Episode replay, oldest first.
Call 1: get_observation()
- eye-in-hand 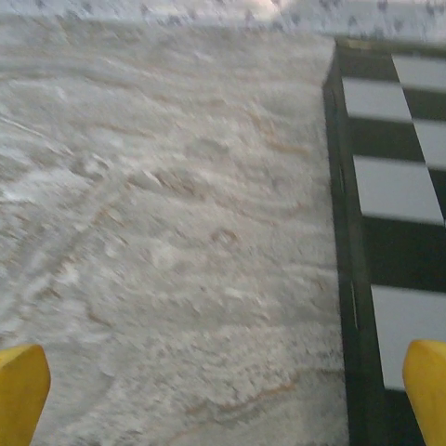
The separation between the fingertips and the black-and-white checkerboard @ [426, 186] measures 15.1 cm.
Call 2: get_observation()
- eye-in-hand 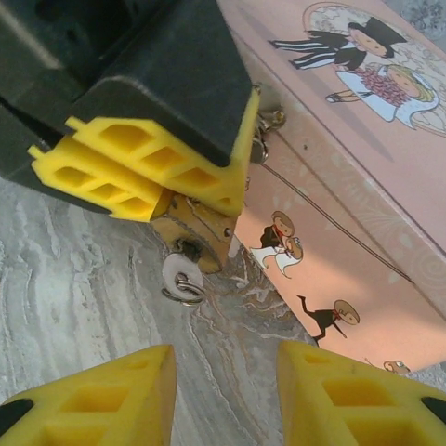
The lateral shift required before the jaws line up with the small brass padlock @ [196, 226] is 0.9 cm left.
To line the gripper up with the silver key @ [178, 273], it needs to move 1.5 cm left.
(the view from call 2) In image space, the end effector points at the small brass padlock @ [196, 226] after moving up.
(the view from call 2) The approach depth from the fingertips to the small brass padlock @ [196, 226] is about 3.1 cm.
